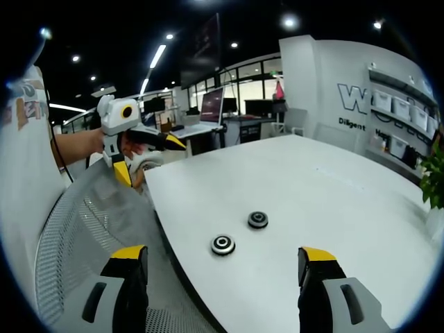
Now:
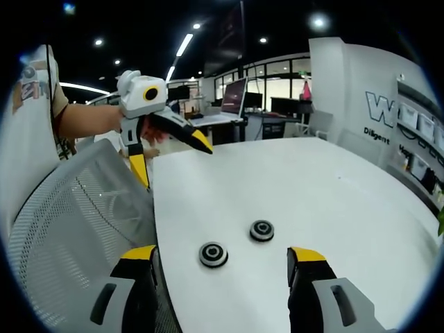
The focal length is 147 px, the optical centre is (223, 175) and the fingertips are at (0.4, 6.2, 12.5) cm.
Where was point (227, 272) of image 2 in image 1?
[236, 257]
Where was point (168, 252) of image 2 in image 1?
[182, 247]
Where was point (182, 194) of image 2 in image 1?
[179, 199]
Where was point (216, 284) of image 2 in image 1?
[227, 269]
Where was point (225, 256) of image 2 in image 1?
[232, 244]
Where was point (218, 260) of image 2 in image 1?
[228, 248]
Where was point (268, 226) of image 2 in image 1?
[262, 215]
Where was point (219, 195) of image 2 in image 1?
[214, 196]
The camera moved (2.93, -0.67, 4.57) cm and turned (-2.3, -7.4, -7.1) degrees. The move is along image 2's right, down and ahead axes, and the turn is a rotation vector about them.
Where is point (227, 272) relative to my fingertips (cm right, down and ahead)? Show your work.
Same point in image 1: (236, 257)
Lens distortion: too large to triangulate
Estimated depth ~ 18.2 cm
Right of the camera ~ 0.5 cm
Down from the camera ~ 14.1 cm
From the fingertips = (right, down, depth) - fingertips = (0.5, 14.1, 18.2) - (0.4, 6.2, 12.5) = (0.1, 7.9, 5.7) cm
Between the fingers? no
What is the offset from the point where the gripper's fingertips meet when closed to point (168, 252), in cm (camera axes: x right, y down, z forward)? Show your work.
Same point in image 1: (182, 247)
Lens distortion: significant, but it mostly cancels in the depth
With the camera's turn undone = (182, 247) rotated by (2.3, 7.4, 7.1) degrees = (195, 234)
Shift in x = 195 - 168 = 27 px
Pixels from centre = 195 - 223 = -28 px
Depth = (focal length * move right - pixels from centre * move ahead) / shift = (147 * 2.93 - (-28) * 4.57) / 27 = (430.71 - (-127.96)) / 27 = 558.67 / 27 = 20.7 cm
Right of the camera ~ -9.0 cm
Down from the camera ~ 12.7 cm
From the fingertips = (right, down, depth) - fingertips = (-9.0, 12.7, 20.7) - (0.4, 6.2, 12.5) = (-9.4, 6.5, 8.2) cm
Between the fingers? no
